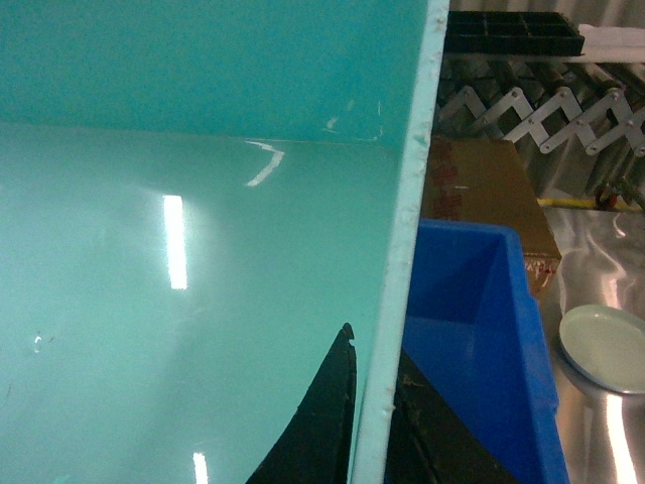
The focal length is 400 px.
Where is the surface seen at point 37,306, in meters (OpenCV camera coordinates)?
(-0.130, 0.025, 0.180)

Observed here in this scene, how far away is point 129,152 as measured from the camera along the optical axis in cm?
19.5

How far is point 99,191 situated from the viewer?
0.631ft

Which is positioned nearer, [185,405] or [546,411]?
[185,405]

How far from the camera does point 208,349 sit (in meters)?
0.163

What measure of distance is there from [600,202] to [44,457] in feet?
6.505

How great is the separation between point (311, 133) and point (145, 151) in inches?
3.26

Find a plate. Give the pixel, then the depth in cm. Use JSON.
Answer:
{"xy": [605, 348], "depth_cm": 74.9}

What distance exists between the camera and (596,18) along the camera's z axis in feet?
4.510

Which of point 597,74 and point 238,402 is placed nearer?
point 238,402

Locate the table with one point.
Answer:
(615,253)

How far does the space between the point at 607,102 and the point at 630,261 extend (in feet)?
1.278

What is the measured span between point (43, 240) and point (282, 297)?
0.120 m

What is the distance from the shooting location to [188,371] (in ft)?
0.531

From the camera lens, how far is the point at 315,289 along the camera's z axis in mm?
162

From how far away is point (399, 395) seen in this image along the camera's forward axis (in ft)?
0.247

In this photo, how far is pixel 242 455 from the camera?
0.487 ft

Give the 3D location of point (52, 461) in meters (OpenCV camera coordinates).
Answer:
(-0.108, 0.083, 0.158)

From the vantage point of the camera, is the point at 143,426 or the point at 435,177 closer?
the point at 143,426
